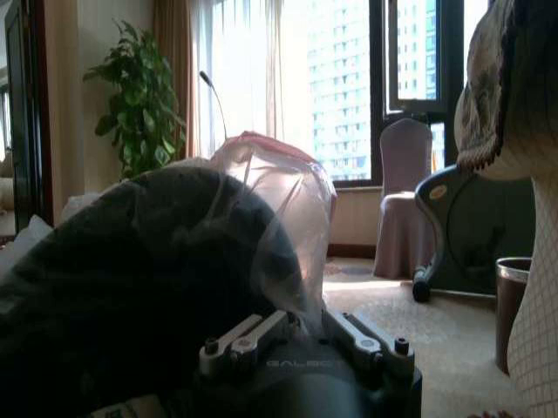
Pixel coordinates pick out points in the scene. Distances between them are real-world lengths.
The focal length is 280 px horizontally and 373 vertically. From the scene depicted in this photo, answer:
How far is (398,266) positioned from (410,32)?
154.6cm

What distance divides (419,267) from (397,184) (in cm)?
71.8

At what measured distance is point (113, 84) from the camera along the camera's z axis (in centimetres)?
280.7

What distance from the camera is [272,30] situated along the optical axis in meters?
2.714

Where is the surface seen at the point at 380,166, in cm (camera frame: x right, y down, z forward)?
(90.5, -32.9, 256.8)

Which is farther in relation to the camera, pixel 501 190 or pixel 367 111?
pixel 367 111

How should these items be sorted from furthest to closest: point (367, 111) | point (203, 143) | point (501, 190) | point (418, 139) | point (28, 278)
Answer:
point (203, 143), point (367, 111), point (418, 139), point (501, 190), point (28, 278)

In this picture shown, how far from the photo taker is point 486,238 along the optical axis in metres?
1.415

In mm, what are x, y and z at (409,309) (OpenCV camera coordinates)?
(603, 333, 1325)

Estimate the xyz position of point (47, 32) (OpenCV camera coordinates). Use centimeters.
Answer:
(-219.0, -128.7, 266.1)

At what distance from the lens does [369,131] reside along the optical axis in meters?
2.614

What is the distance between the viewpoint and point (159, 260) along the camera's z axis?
19.3 centimetres

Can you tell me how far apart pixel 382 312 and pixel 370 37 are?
2036mm

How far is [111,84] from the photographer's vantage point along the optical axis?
2.790m

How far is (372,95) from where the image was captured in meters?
2.575

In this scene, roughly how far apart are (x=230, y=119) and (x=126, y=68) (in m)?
0.997

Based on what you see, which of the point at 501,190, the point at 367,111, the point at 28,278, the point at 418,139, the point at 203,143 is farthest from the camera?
the point at 203,143

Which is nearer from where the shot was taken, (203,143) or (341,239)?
(341,239)

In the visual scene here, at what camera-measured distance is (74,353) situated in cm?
16.9

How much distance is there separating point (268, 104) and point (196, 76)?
0.980 meters

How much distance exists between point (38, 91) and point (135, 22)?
1.069 m

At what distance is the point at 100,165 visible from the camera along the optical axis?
2.733 m

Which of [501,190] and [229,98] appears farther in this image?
[229,98]
